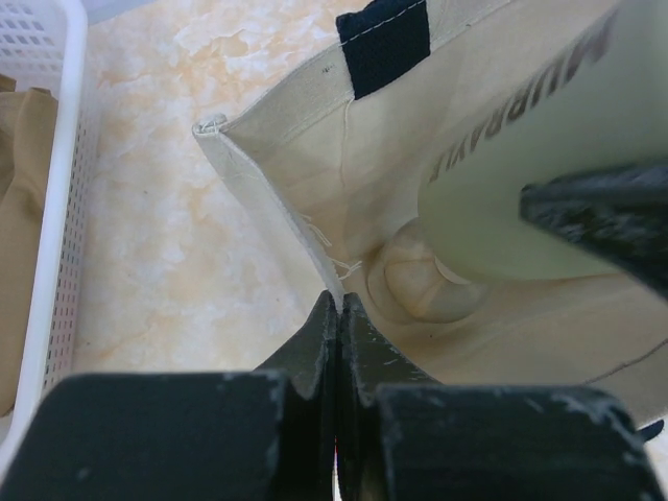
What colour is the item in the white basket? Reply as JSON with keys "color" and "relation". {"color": "brown", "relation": "in the white basket"}
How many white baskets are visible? Just one
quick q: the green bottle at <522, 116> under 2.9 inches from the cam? No.
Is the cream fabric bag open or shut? The cream fabric bag is open.
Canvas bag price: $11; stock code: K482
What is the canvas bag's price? The canvas bag's price is $11.
